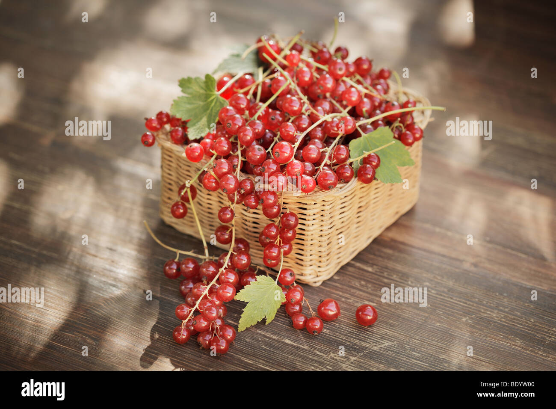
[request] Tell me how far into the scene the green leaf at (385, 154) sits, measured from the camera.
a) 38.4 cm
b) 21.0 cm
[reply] a) 38.4 cm
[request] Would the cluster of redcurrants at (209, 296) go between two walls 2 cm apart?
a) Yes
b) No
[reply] b) No
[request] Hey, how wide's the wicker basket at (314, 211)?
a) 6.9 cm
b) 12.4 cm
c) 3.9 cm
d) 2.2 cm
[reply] b) 12.4 cm
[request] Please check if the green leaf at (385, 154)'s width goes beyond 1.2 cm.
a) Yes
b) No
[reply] a) Yes
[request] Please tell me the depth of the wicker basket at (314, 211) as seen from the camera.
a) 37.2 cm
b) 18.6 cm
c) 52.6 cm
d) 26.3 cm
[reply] a) 37.2 cm
